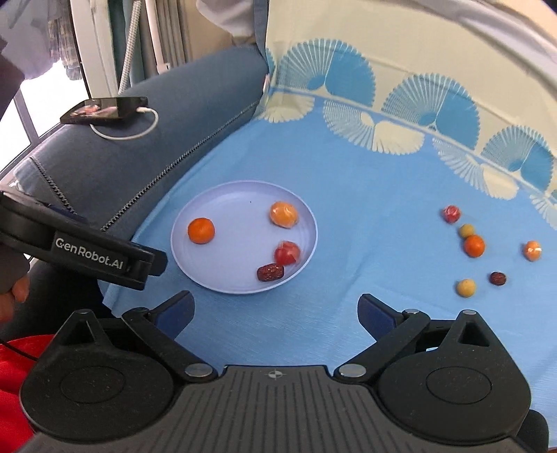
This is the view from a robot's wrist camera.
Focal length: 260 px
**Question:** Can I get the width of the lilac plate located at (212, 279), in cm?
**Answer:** roughly 19.7 cm

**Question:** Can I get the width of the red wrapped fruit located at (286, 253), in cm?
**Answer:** roughly 3.3 cm

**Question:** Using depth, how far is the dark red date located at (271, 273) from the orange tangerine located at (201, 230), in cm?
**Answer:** roughly 11.1 cm

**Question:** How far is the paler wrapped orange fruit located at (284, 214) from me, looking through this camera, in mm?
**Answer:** roughly 364 mm

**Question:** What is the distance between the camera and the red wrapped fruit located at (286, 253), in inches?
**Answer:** roughly 12.7 in

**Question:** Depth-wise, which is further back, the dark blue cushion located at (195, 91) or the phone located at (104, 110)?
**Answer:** the dark blue cushion

